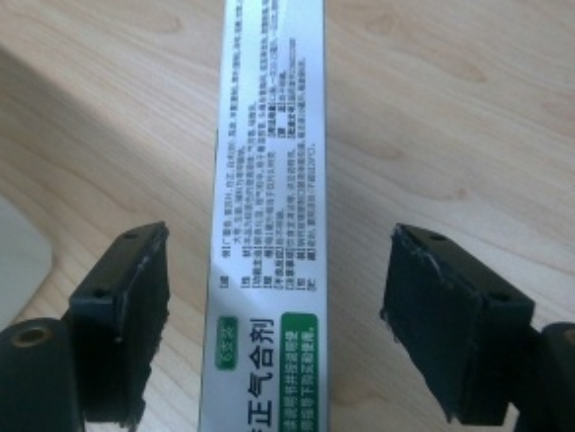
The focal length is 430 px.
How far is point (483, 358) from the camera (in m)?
0.07
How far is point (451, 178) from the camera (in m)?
0.20
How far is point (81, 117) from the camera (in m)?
0.22
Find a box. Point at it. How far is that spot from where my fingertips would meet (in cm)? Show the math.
Where the fingertips would meet: pixel (269, 261), depth ≈ 11.2 cm
Box: pixel (272, 198), depth ≈ 8.3 cm
Ahead = object depth - fingertip depth = 8.3 - 11.2 = -2.9 cm
Right of the fingertips ≈ -0.2 cm
Down from the fingertips ≈ -1.4 cm
Distance = √(ahead² + right² + down²) = √((-2.9)² + (-0.2)² + (-1.4)²) = 3.2 cm
